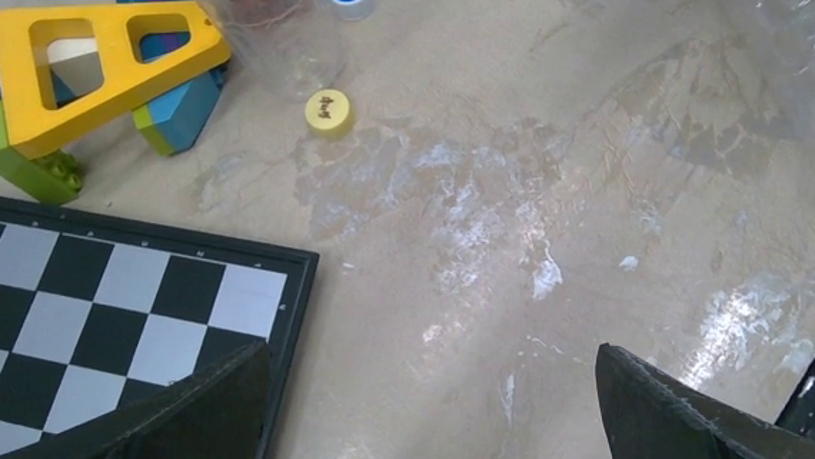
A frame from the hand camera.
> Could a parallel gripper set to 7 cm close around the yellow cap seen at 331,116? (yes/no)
yes
